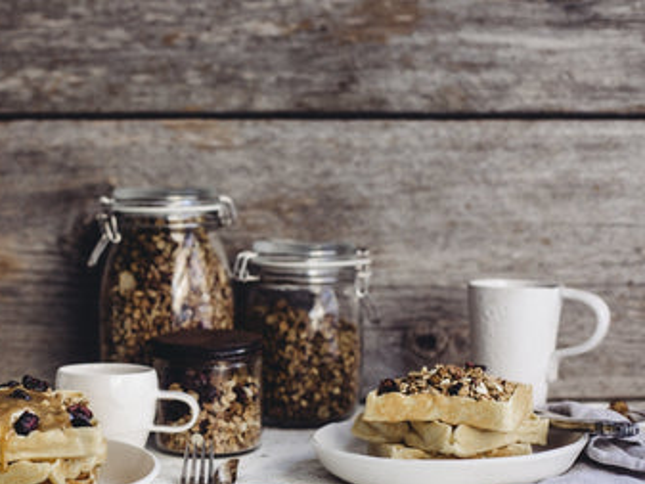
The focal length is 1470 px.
The 3D distance between the white mug at pixel (527, 330) and the small white cup at pixel (125, 398) comes to 1.2ft.
The 3D distance between the waffle at pixel (12, 442) and the small glass jar at pixel (307, 326) comes to 1.1ft.
The range from the camera to the white mug at pixel (527, 330) is 4.0ft.
